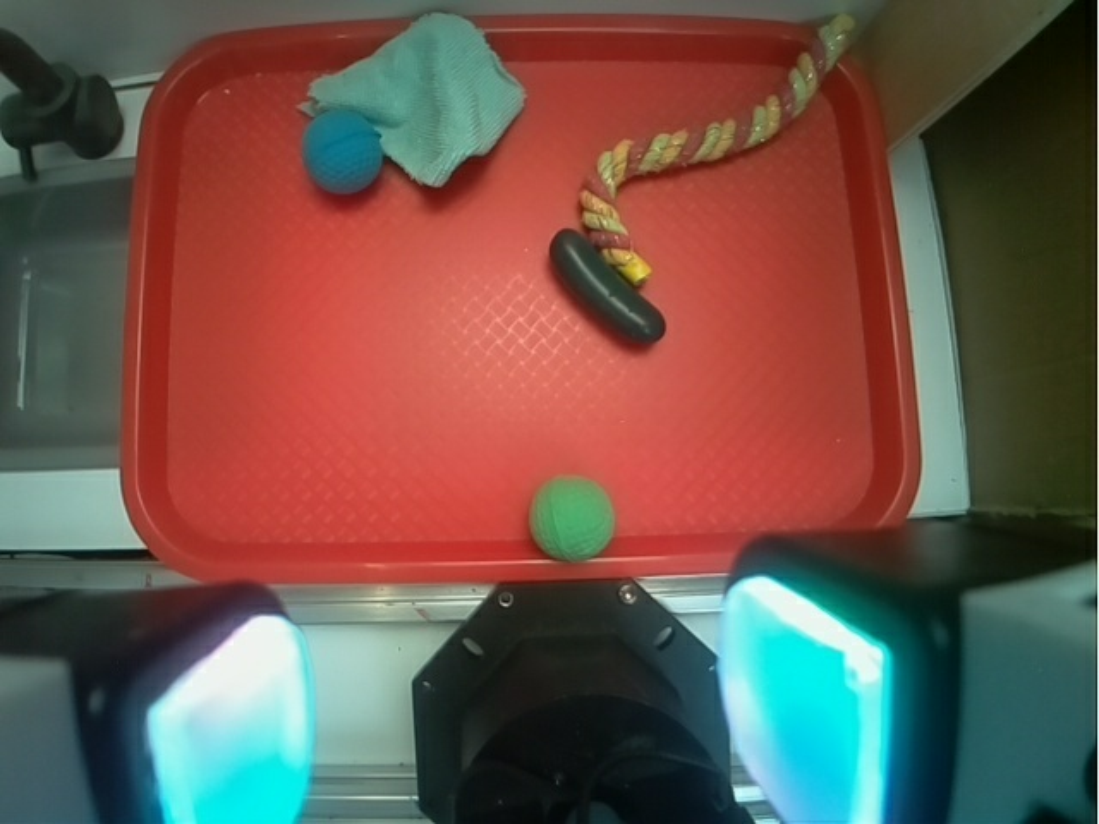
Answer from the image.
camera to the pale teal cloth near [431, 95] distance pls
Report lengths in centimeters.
Around 27.8 centimeters

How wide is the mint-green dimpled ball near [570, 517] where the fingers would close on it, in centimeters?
Around 3.9 centimeters

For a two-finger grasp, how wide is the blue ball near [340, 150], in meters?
Around 0.037 meters

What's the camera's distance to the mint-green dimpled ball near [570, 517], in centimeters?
Around 25.2 centimeters

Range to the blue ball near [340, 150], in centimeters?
Around 26.4 centimeters

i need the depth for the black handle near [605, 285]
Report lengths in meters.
Around 0.275 meters

